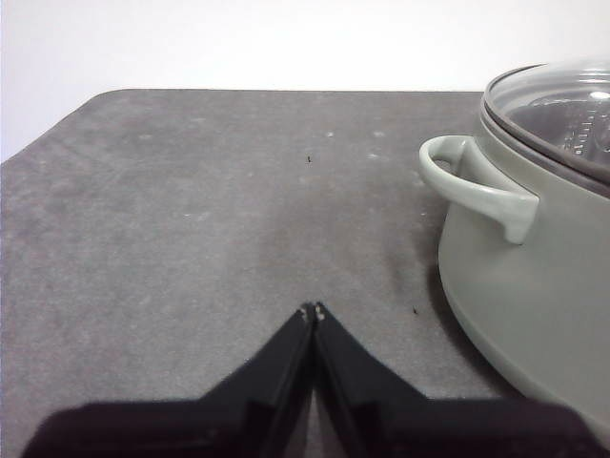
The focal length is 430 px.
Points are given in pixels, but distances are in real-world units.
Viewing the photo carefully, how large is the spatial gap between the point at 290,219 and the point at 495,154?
21.6cm

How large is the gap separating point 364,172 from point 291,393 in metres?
0.41

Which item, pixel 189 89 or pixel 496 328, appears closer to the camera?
pixel 496 328

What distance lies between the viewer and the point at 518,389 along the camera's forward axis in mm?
225

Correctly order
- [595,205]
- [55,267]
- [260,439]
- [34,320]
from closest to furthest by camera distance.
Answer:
[260,439], [595,205], [34,320], [55,267]

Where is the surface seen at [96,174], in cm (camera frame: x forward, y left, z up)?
(46.9, 23.2, 6.0)

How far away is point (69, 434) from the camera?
0.171ft

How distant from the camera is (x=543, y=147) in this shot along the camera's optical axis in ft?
0.61

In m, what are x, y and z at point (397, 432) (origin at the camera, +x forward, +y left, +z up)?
(0.052, -0.010, -0.024)

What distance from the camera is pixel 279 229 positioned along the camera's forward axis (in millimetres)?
383

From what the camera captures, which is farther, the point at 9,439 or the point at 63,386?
the point at 63,386

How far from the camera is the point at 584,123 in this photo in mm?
304

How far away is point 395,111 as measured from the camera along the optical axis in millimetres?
652

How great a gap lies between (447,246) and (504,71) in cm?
58.9

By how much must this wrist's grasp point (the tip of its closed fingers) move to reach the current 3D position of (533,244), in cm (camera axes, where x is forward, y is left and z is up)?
(5.9, -9.8, 2.0)

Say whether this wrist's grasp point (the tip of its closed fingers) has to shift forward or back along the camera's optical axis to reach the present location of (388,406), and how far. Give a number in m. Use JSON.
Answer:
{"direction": "back", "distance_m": 0.076}

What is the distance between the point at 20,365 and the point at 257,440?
0.26 meters

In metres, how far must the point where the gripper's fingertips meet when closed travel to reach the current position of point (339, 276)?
0.20

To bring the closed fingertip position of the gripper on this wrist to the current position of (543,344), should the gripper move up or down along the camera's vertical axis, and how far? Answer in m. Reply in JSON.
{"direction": "down", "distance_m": 0.026}

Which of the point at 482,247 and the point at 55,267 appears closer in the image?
the point at 482,247

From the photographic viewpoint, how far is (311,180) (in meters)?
0.46

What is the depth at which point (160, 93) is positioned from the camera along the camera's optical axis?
716 millimetres

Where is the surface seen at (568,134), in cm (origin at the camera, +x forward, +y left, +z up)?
(30.3, -17.8, 6.7)

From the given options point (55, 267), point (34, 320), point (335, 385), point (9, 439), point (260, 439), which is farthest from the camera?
point (55, 267)

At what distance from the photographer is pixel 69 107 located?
2.451 feet

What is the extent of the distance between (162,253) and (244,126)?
0.955 ft

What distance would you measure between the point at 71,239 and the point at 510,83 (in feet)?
1.17
